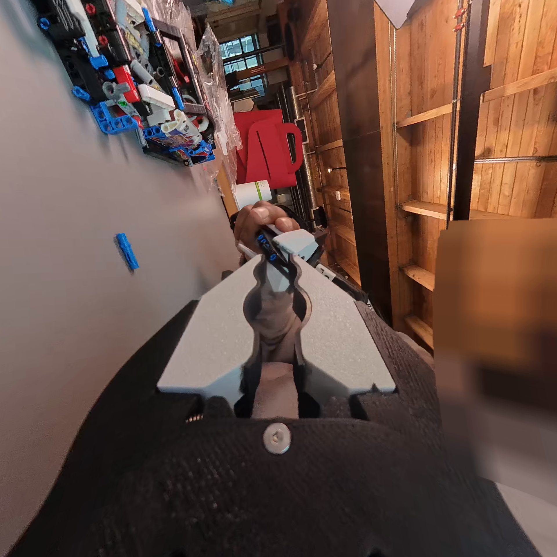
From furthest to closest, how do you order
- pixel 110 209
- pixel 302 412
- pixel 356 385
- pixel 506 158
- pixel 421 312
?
pixel 421 312 > pixel 506 158 > pixel 302 412 > pixel 110 209 > pixel 356 385

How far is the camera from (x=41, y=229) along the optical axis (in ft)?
0.332

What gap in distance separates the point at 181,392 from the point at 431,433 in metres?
0.063

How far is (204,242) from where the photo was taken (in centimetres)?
36.1

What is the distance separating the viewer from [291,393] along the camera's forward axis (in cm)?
31.4

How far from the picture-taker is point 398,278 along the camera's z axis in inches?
182.09

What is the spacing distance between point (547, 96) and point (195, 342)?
3.405 m

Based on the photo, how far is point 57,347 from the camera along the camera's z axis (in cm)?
9.4

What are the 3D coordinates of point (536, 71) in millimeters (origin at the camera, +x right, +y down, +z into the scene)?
(2224, -1781, 2014)

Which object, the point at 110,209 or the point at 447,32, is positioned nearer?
the point at 110,209

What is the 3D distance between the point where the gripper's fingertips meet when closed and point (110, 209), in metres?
0.114

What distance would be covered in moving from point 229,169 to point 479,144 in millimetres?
3479

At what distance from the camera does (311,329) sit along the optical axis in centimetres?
8.3

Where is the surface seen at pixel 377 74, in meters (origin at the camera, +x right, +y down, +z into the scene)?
(1.403, -2.882, 3.299)

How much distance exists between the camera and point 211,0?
456 mm

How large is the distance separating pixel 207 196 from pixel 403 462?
501mm

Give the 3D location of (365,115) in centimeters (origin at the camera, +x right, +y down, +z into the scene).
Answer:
(132.6, -246.9, 354.2)

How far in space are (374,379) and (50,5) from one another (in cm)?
24.5

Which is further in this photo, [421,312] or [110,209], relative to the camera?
[421,312]

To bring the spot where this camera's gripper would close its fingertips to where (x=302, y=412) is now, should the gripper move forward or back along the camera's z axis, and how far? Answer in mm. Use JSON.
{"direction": "forward", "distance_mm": 125}

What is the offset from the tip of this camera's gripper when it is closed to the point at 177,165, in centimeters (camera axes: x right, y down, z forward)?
(-14.3, -14.5, 17.7)

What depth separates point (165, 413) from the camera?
58 millimetres

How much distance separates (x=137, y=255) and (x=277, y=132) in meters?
0.964

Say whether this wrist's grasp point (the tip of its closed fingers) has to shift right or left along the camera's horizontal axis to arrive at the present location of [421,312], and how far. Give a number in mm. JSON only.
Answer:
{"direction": "right", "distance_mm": 2767}

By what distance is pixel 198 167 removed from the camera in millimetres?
466

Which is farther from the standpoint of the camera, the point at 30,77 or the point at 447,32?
the point at 447,32

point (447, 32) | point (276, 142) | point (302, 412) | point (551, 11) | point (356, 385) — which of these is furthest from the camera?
point (447, 32)
